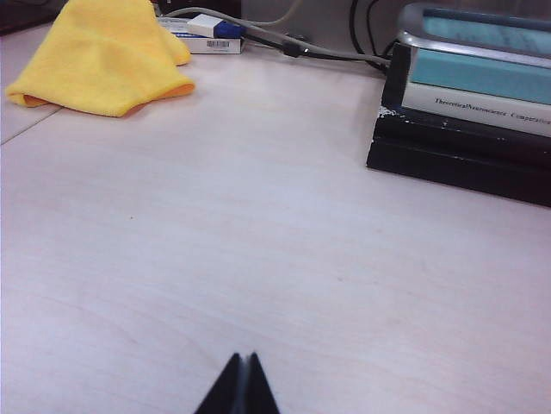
**Judging by depth only, is the surface at x=28, y=222 nearer to the viewer than the surface at x=92, y=348?**
no

**I need the depth offset of the surface at x=267, y=26 relative to the surface at x=133, y=226, please. Reply in plain English.**
The offset in depth of the surface at x=267, y=26 relative to the surface at x=133, y=226 is 29.9 centimetres.

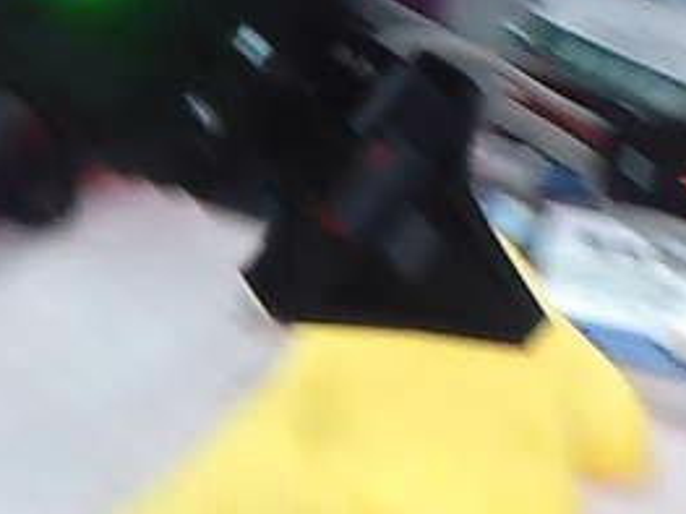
**Judging by depth only, is the surface at x=496, y=494 nearer to the viewer than the surface at x=598, y=280?**
yes

**I need the depth offset of the surface at x=609, y=163 relative to the surface at x=212, y=24, please. Reply in plain English.**
The offset in depth of the surface at x=609, y=163 relative to the surface at x=212, y=24 is 32.9 centimetres.

